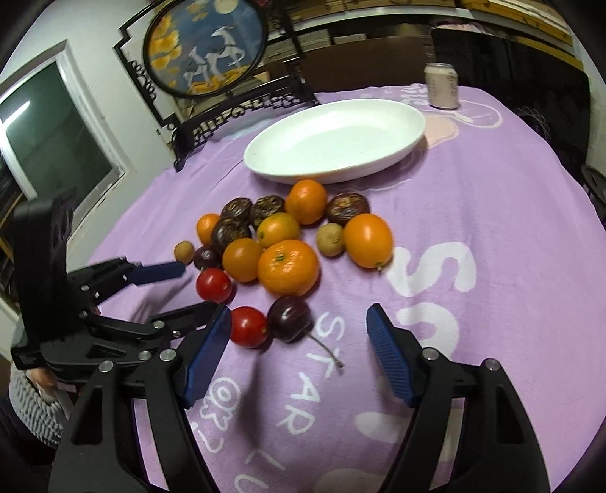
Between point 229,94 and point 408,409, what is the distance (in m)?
0.629

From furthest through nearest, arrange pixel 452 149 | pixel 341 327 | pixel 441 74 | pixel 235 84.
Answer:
pixel 235 84 > pixel 441 74 > pixel 452 149 > pixel 341 327

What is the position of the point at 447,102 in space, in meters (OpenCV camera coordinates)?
(0.274, -0.270, 0.305)

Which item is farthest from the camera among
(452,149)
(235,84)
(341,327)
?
(235,84)

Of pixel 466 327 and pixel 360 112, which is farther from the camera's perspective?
pixel 360 112

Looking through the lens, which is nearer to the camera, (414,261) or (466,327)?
(466,327)

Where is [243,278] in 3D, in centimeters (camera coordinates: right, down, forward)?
(-4.5, 2.5, 18.2)

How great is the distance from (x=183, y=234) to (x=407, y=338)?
0.945ft

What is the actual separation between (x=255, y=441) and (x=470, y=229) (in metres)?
0.219

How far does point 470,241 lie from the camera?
5.74 inches

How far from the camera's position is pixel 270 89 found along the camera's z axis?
0.466 meters

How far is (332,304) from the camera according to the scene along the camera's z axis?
0.159m

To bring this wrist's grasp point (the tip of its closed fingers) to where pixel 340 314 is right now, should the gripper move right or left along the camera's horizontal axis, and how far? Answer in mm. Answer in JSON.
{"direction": "right", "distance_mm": 26}

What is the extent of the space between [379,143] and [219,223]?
224mm

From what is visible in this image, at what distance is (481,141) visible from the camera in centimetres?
21.9

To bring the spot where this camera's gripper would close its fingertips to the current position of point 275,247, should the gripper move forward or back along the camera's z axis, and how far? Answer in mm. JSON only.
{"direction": "forward", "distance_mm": 39}

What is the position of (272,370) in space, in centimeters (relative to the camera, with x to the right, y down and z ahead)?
(-1.8, 8.2, 13.9)

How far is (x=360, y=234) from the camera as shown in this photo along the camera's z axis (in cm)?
15.7

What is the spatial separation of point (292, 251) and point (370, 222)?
5.9 cm

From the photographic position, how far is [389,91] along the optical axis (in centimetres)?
44.4

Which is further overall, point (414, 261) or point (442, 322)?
point (414, 261)

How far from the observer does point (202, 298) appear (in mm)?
182

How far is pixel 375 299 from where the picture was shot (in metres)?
0.151

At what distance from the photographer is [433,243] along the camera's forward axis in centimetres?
15.9

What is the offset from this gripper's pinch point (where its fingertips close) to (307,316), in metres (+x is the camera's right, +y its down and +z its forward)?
(0.003, 0.007, 0.014)

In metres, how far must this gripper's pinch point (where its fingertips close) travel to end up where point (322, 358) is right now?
0.037

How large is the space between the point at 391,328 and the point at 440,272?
7.7 cm
